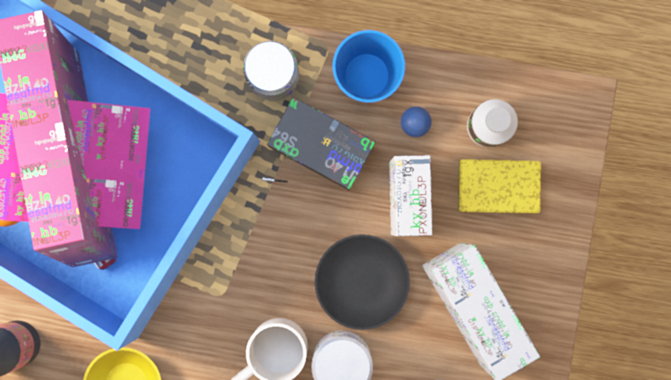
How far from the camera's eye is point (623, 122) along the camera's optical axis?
8.660 ft

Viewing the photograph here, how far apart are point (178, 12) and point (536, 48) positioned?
3.285 feet

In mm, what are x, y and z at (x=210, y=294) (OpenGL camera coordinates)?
(-161, -135, -1819)

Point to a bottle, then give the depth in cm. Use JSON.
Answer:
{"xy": [492, 123], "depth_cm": 171.1}

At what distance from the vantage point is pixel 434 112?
1.825 meters

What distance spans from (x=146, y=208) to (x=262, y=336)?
22.2cm

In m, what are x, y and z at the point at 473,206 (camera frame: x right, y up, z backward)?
(0.175, -0.021, -1.792)

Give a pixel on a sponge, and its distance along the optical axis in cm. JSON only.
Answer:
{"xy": [499, 186], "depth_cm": 179.2}

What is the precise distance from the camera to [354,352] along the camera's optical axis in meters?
1.708

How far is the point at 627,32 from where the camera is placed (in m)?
2.644

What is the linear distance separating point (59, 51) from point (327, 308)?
1.528 feet

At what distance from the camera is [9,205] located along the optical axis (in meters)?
1.619

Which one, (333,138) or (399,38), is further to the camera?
(399,38)

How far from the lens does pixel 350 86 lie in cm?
182.1

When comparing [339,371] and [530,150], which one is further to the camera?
[530,150]

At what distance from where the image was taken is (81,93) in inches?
69.04

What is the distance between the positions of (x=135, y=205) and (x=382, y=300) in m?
0.349

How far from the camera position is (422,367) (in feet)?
5.961
